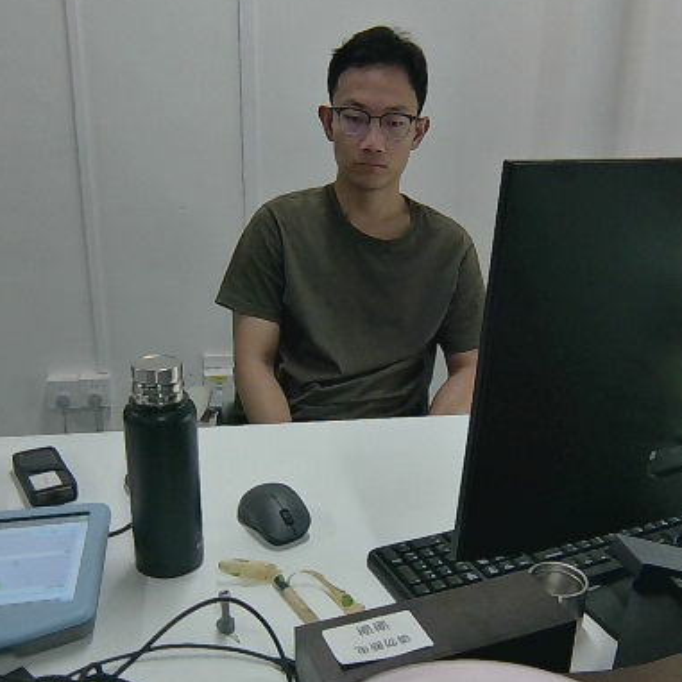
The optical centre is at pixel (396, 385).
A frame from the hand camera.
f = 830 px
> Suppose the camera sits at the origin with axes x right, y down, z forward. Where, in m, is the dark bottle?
(-0.225, 0.033, 0.797)
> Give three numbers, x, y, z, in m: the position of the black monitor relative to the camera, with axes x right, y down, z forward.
(0.190, -0.079, 0.617)
